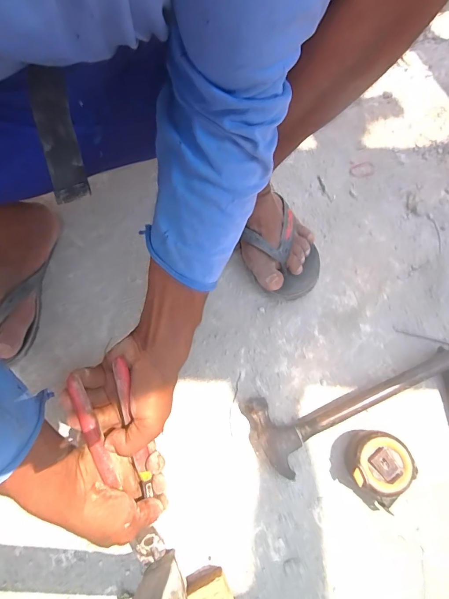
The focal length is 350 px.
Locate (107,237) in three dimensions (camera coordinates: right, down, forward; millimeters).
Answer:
(-178, -94, 533)

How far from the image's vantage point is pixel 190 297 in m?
0.304

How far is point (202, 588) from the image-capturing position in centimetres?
35.2

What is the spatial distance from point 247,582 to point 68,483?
0.767 feet

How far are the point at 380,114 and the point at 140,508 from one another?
2.220 ft

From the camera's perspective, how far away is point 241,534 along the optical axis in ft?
1.296

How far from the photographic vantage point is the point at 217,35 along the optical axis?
174 mm

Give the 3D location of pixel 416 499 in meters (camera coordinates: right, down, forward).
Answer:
(0.223, 0.231, 0.405)

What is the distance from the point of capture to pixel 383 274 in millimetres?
506

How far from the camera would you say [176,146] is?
0.868ft

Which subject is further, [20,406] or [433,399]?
[433,399]

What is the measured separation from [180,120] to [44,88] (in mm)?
88

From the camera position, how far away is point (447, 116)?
594 millimetres

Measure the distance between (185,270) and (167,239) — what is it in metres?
0.029

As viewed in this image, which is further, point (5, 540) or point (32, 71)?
point (5, 540)

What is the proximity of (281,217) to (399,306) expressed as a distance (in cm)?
20.6

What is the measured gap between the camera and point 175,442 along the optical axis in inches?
16.76

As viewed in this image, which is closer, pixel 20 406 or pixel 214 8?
pixel 214 8

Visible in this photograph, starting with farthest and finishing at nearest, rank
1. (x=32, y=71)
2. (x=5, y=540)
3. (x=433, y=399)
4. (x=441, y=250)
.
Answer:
(x=441, y=250) > (x=433, y=399) > (x=5, y=540) > (x=32, y=71)

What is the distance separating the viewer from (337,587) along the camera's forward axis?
0.379 metres

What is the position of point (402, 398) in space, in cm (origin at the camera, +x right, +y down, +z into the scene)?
(23.1, 12.8, 45.3)

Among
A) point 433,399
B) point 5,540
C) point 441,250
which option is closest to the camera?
point 5,540

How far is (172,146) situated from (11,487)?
11.65 inches
